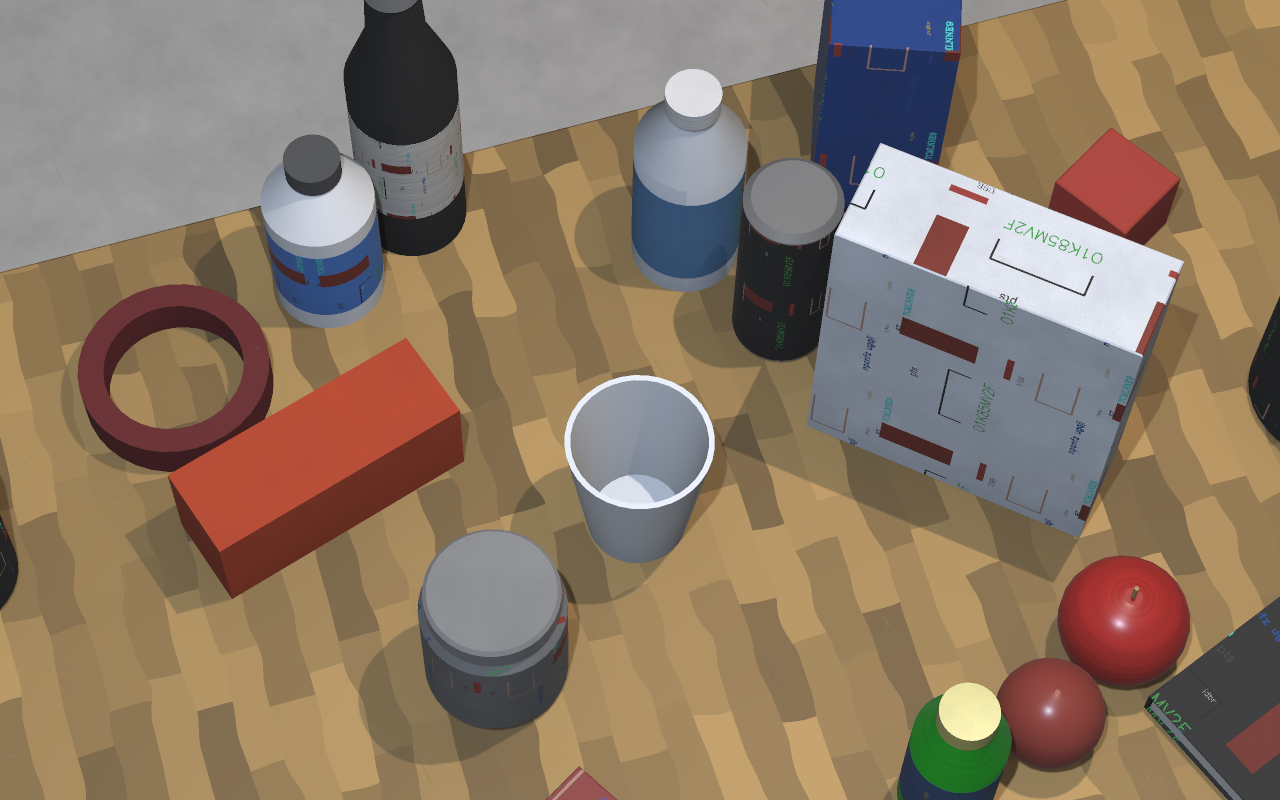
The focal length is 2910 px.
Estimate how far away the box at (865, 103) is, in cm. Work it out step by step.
Real size ≈ 7.3 cm
Edges: (813, 101), (949, 108)
Size in the image = √((949 − 813)² + (108 − 101)²) = 136 px
Depth = focal length × real size / size in the image = 2910 × 7.3 / 136 = 156.2 cm
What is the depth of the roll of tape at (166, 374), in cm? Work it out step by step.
Real size ≈ 10.5 cm
Edges: (89, 419), (256, 323)
Size in the image = √((256 − 89)² + (419 − 323)²) = 193 px
Depth = focal length × real size / size in the image = 2910 × 10.5 / 193 = 158.3 cm
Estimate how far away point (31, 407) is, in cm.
159.7
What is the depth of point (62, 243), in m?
2.69
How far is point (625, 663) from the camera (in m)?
1.53
